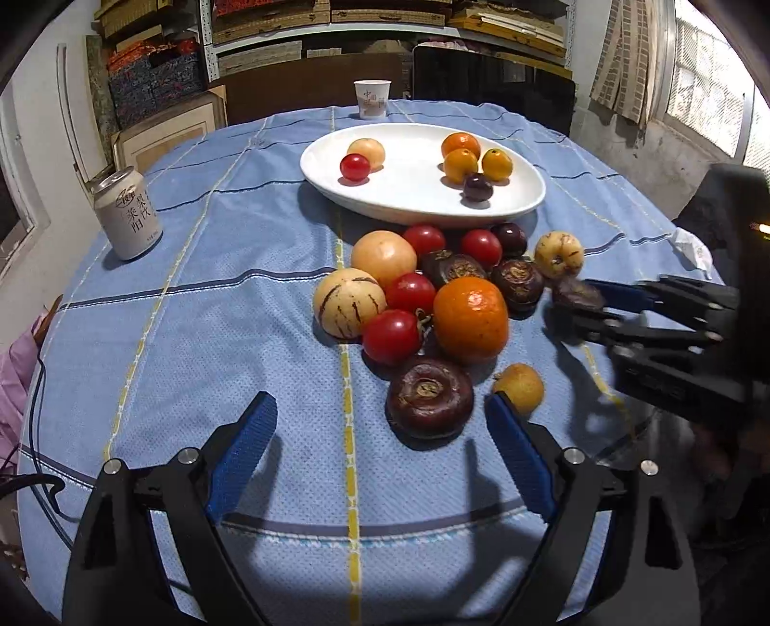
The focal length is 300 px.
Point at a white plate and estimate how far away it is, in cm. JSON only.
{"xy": [407, 192], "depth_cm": 27.1}
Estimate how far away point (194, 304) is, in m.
0.190
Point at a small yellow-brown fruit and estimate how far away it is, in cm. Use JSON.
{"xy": [349, 296], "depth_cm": 15.5}
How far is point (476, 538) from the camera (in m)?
0.099
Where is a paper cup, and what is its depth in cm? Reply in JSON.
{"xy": [370, 92], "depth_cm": 44.9}
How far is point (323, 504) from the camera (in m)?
0.112
